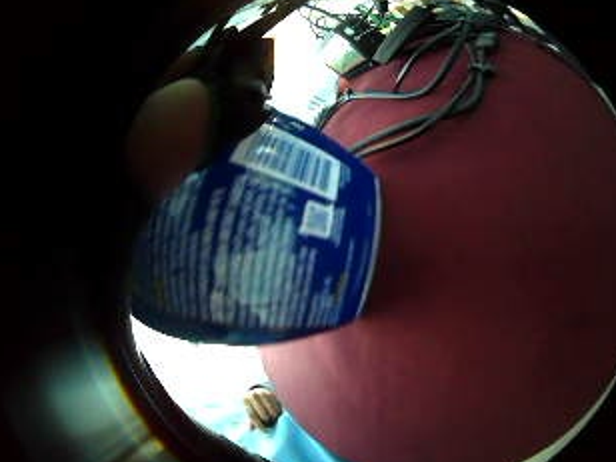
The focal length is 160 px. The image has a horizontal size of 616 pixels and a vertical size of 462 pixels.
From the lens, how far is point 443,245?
0.180 ft

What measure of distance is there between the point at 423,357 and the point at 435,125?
0.13m

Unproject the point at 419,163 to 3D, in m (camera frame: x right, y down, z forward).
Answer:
(0.060, -0.041, 0.073)

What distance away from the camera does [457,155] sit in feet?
0.17

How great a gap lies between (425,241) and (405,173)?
1.74 inches

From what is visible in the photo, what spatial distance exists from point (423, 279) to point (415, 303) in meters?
0.01

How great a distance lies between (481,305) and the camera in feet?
0.11

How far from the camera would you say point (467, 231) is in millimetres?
45

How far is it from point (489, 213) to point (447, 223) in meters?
0.02

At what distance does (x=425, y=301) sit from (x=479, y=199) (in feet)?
0.18

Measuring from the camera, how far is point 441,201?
0.06 metres

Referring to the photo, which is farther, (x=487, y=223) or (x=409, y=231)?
(x=409, y=231)

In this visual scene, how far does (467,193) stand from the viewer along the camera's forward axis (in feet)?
0.15

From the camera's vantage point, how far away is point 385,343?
0.07 metres

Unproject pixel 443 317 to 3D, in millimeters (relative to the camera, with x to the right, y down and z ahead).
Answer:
(56, 39, 47)

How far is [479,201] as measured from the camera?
4.1cm

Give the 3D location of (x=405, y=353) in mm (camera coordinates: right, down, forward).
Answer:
(44, 64, 58)

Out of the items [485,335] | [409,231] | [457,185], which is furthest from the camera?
[409,231]

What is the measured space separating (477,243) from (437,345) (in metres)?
0.05

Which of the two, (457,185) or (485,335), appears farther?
(457,185)

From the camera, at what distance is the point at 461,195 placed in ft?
0.16

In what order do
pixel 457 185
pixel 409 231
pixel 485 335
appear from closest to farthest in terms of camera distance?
pixel 485 335 < pixel 457 185 < pixel 409 231

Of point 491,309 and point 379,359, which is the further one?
point 379,359
